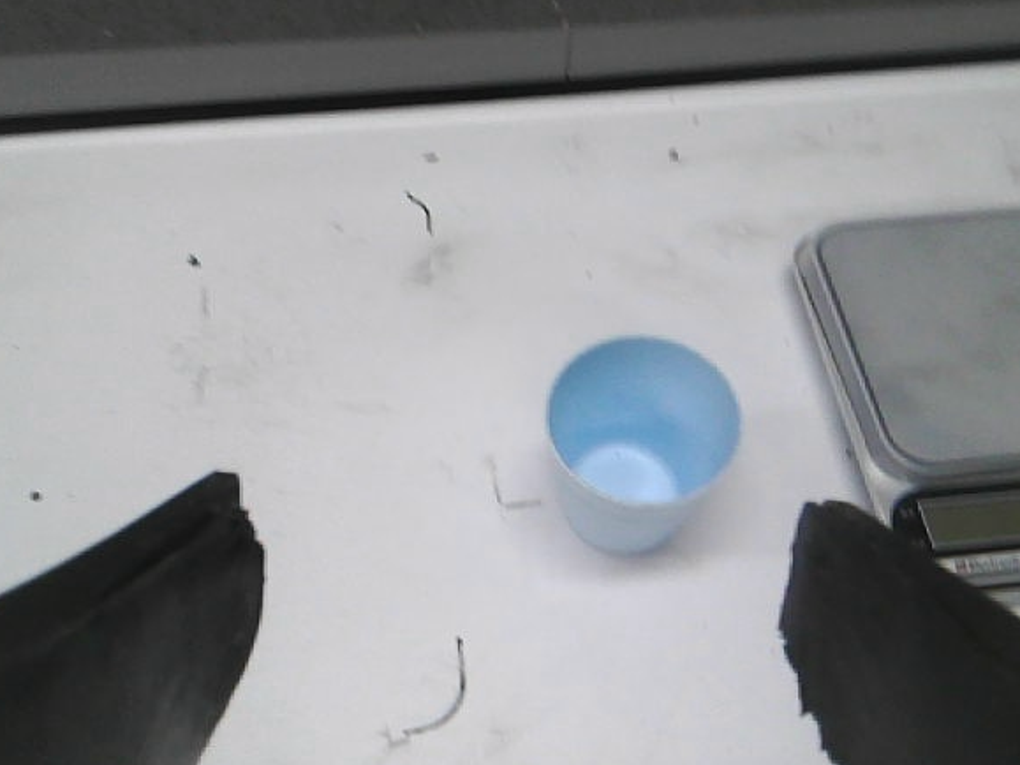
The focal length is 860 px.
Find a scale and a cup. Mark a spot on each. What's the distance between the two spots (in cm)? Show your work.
Scale: pixel (957, 323), depth: about 41.0 cm
Cup: pixel (643, 415), depth: about 39.2 cm
Offset across the image: about 15.5 cm
Depth offset = 41.0 - 39.2 = 1.8 cm
Total distance = sqrt(offset across the image^2 + depth offset^2) = sqrt(15.5^2 + 1.8^2) = 15.6 cm
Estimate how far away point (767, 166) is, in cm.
51.7
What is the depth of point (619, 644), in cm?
36.4
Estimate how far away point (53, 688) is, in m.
0.070
